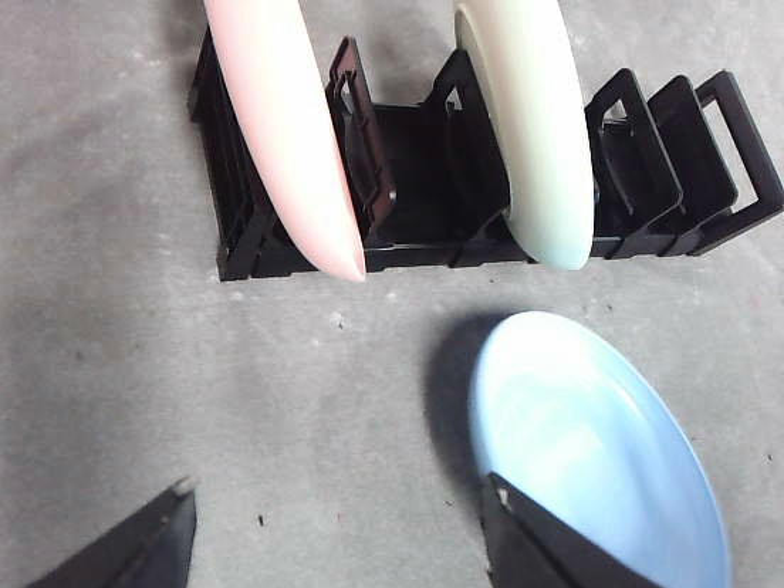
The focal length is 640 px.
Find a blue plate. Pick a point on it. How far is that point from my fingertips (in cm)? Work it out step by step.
Where the fingertips would meet: pixel (345, 496), depth ≈ 12.3 cm
Blue plate: pixel (571, 425), depth ≈ 42.4 cm
Ahead = object depth − fingertip depth = 42.4 − 12.3 = 30.1 cm
Right of the fingertips ≈ 15.1 cm
Down from the fingertips ≈ 2.5 cm
Straight-line distance = √(ahead² + right² + down²) = √(30.1² + 15.1² + 2.5²) = 33.8 cm
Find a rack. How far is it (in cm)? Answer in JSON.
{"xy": [429, 183], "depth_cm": 42.5}
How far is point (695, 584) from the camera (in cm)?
39.7
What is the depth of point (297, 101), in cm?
25.7
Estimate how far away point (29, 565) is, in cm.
28.9
